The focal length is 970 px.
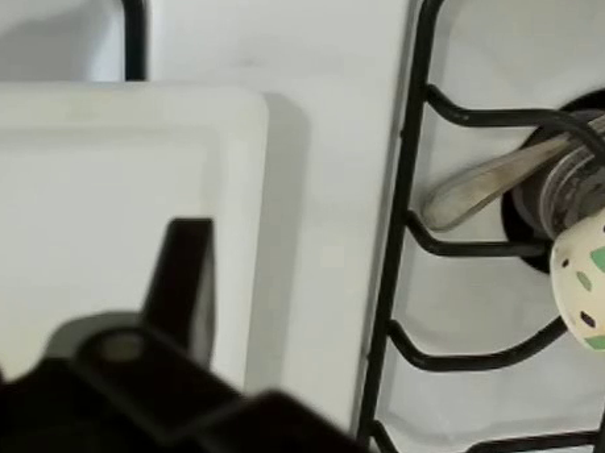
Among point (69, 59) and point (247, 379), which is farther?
point (247, 379)

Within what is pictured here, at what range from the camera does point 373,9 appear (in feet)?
1.17

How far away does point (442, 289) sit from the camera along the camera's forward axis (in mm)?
456

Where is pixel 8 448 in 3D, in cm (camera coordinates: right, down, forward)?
(-3.3, 2.5, 11.0)

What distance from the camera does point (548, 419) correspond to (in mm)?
483

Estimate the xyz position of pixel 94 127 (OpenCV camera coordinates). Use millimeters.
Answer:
(-67, -32, 310)

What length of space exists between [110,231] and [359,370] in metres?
0.16

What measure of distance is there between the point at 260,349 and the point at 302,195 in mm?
75

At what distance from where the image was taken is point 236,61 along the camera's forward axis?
1.158ft

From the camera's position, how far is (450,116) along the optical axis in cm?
38.8

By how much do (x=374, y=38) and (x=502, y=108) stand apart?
0.08 meters

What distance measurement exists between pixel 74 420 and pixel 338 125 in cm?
27.5

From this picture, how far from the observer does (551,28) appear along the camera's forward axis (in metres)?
0.39

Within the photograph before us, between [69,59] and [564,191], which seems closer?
[69,59]

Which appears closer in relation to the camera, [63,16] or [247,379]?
[63,16]

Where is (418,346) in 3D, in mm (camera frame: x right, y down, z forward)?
(55, 57, 467)

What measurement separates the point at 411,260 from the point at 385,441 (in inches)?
3.72

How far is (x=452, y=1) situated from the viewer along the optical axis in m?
0.37

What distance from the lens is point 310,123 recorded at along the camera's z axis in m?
0.37

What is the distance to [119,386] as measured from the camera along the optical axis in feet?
0.36

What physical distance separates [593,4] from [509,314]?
16.2cm
